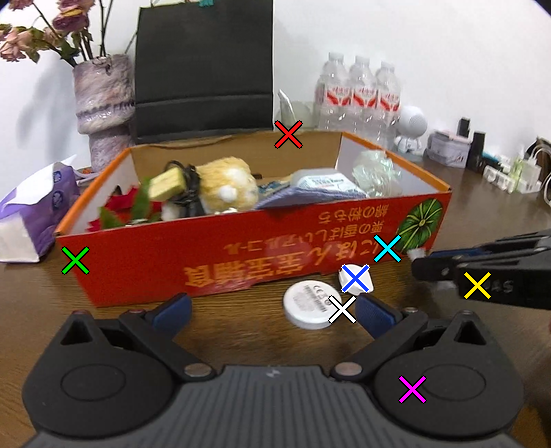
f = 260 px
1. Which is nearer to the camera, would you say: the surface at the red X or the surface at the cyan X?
The surface at the cyan X.
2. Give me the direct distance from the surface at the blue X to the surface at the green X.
20.5 centimetres.
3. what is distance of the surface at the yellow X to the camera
11.0 centimetres.
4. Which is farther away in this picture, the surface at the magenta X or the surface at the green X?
The surface at the green X.
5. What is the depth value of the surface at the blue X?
18.7 centimetres.
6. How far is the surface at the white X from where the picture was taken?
17.8 centimetres.
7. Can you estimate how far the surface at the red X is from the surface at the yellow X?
31.8 centimetres.
